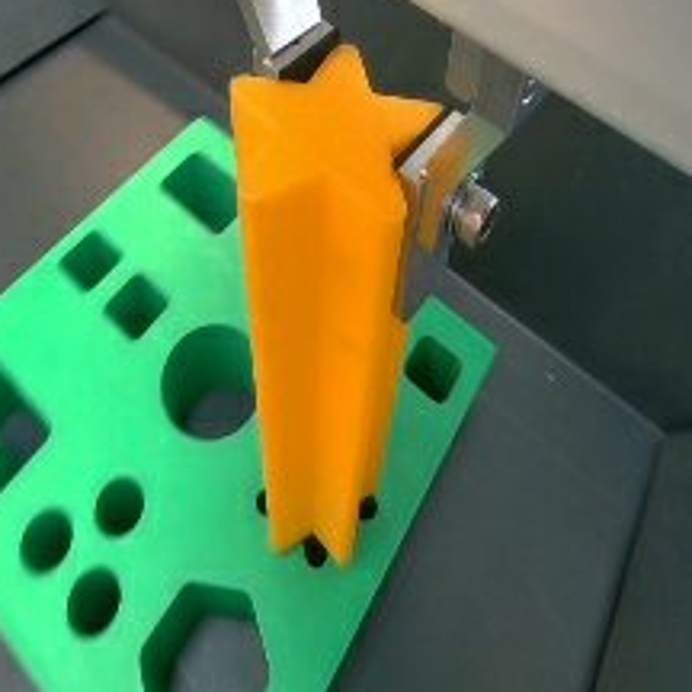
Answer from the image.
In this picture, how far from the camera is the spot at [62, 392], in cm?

24.5 cm

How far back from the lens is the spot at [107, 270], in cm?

30.3 cm

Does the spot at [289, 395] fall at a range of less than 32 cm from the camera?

Yes

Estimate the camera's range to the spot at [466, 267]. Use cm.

36.1 cm

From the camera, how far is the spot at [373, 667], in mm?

254 mm

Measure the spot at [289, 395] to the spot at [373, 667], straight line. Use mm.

153 mm

